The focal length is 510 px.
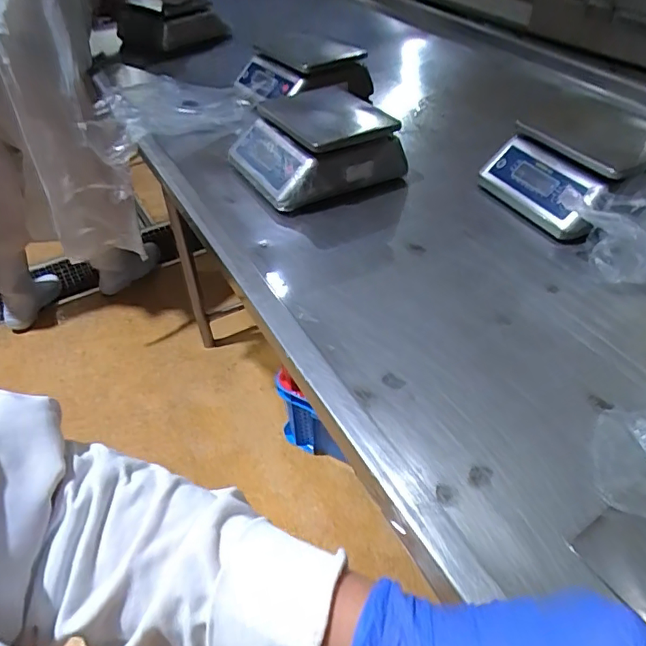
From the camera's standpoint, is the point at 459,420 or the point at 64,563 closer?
the point at 64,563

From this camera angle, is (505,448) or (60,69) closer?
(505,448)

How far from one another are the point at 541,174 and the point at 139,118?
0.820 m

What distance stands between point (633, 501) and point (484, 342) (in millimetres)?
249

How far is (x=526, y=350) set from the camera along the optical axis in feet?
2.242

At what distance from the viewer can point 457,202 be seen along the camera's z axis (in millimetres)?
966

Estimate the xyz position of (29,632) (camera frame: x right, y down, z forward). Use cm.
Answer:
(-13.3, 14.0, 23.0)

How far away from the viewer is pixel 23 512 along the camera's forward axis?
0.726ft

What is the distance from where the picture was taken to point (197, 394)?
1.645 meters

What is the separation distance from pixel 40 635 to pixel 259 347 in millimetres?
1507

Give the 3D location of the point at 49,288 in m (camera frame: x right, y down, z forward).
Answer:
(-1.090, -0.137, 2.024)

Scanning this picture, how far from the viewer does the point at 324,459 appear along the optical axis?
1.425m

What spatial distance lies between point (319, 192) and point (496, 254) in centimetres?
32.4

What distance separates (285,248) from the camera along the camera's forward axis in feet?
2.750

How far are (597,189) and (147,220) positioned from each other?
1979 millimetres

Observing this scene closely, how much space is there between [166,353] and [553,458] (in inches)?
55.73

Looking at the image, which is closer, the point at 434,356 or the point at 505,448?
the point at 505,448

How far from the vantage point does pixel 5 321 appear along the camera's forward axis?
69.93 inches

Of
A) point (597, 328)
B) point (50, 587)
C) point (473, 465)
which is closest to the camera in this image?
point (50, 587)

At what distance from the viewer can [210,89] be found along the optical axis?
4.207 feet

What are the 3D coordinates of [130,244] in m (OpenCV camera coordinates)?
(-0.583, -0.236, 1.538)

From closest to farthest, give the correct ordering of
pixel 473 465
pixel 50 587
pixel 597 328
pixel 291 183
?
pixel 50 587 → pixel 473 465 → pixel 597 328 → pixel 291 183

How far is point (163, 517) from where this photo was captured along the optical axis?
0.236 metres
